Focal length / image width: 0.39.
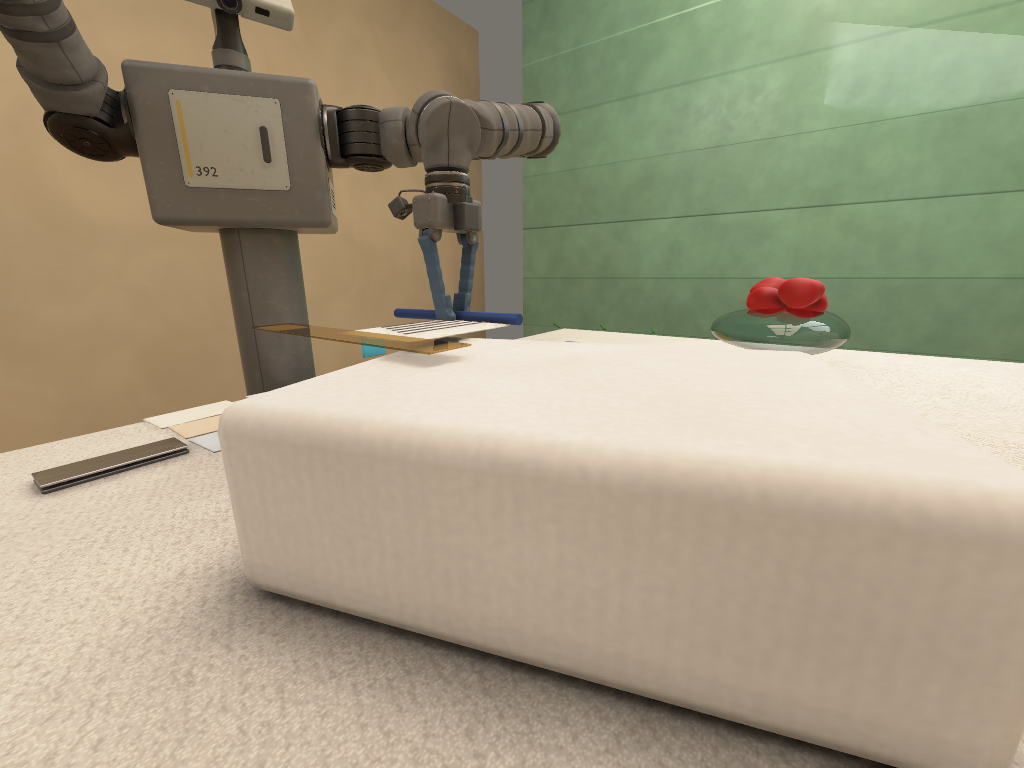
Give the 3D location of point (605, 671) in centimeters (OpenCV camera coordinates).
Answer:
(4.8, 14.6, 21.9)

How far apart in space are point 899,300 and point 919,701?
2188 millimetres

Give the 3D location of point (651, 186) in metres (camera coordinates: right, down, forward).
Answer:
(0.724, -1.025, 2.229)

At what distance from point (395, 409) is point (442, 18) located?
137.90 inches

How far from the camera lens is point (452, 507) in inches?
8.81

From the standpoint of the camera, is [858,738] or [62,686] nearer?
[858,738]

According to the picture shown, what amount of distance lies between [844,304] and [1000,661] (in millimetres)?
2173

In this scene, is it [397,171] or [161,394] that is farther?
[397,171]

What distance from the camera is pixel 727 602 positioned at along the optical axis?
0.189 metres

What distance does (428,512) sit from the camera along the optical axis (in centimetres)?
23.0

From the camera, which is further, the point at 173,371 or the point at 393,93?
the point at 393,93

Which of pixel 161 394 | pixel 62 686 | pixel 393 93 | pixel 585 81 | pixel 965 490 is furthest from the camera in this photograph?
pixel 393 93

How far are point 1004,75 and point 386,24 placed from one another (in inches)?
110.45

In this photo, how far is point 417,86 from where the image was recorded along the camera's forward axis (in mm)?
2705

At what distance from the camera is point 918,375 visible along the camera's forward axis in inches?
35.55

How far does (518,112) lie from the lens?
2.243ft

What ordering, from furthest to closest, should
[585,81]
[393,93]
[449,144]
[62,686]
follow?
[393,93], [585,81], [449,144], [62,686]

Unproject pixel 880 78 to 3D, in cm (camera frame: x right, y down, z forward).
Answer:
(142.6, -118.3, 166.3)

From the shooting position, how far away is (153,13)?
1.670 meters

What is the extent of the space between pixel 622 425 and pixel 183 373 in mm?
2275

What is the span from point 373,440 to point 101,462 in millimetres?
476

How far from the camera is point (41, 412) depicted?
1.576 meters

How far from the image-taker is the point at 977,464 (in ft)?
0.576
